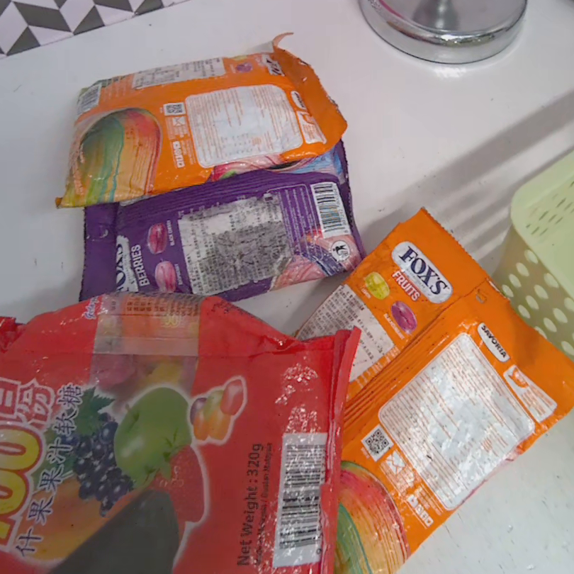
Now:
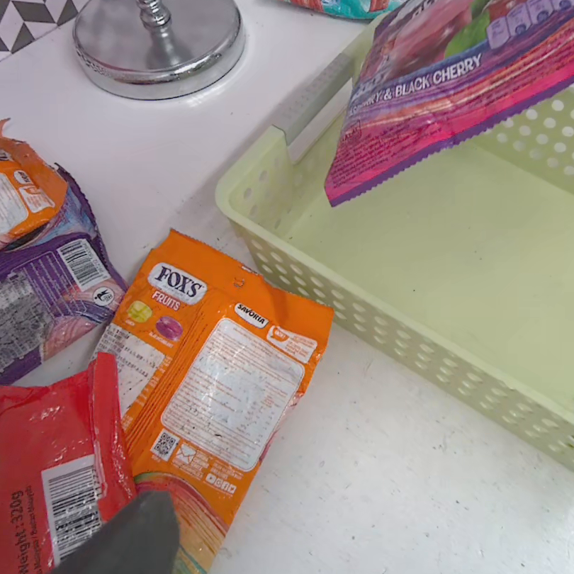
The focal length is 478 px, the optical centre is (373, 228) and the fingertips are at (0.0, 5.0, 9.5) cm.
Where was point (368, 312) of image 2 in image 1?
out of view
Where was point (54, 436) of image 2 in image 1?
[301, 400]
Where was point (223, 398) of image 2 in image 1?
[443, 418]
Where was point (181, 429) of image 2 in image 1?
[396, 433]
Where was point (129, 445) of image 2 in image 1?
[343, 427]
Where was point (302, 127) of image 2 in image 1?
out of view
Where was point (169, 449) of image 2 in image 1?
[380, 449]
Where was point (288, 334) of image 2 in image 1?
[528, 382]
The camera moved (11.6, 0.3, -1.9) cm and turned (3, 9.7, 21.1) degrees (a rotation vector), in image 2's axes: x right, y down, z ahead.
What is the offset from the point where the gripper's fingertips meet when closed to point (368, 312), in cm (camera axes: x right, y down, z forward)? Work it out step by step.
Same point in image 1: out of view, so can't triangulate
Depth: about 27.1 cm
Right of the camera: about -0.3 cm
Down from the camera: about 4.5 cm
From the fingertips = (right, down, depth) - fingertips = (-0.3, 4.5, 27.1) - (0.0, 5.0, 9.5) = (-0.3, -0.5, 17.6) cm
Would closing now pinch that exact spot? no
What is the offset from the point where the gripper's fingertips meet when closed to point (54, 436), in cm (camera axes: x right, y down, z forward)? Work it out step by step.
Same point in image 1: (301, 400)
Lens distortion: small
Corrected for the turn = (301, 400) rotated by (-3, -9.7, -21.1) degrees = (291, 464)
Parallax in x = 291 - 54 = 237 px
Pixels from centre = 291 - 373 = -82 px
Depth = (focal length * move right - pixels from centre * move ahead) / parallax = (478 * 11.6 - (-82) * (-1.9)) / 237 = (5544.8 - 155.8) / 237 = 5389 / 237 = 22.7 cm
Right of the camera: about -15.3 cm
Down from the camera: about 9.3 cm
From the fingertips = (right, down, depth) - fingertips = (-15.3, 9.3, 22.7) - (0.0, 5.0, 9.5) = (-15.3, 4.3, 13.2) cm
Would closing now pinch that exact spot? no
